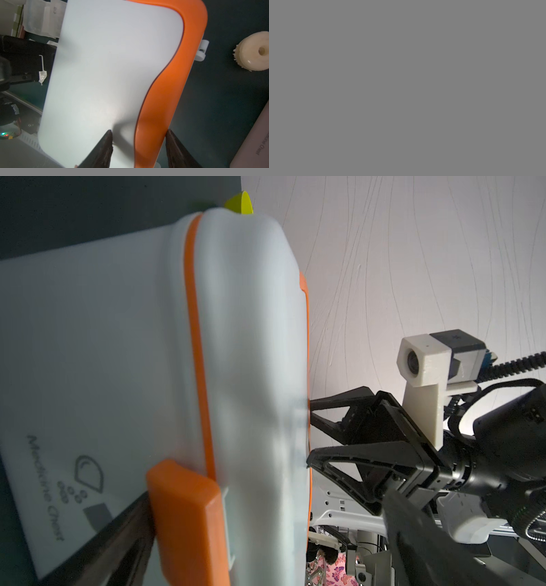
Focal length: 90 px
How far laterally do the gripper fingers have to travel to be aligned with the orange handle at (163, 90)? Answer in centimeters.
2.2 centimetres to the right
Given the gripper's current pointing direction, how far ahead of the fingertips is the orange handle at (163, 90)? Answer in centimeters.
approximately 0.7 centimetres
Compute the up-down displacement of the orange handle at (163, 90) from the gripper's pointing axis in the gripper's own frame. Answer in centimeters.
4.6 centimetres up
